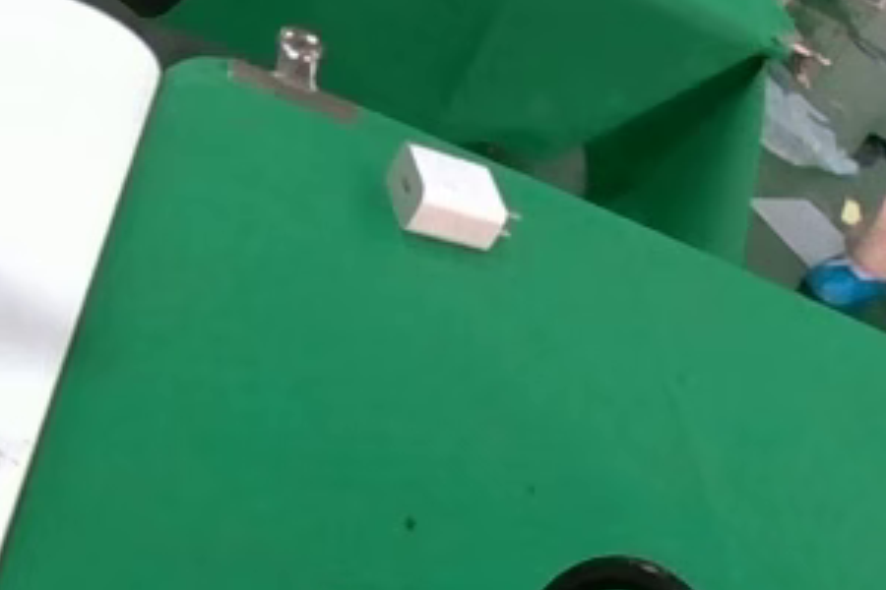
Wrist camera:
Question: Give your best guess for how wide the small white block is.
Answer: 6.4cm

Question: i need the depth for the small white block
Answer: 60.1cm

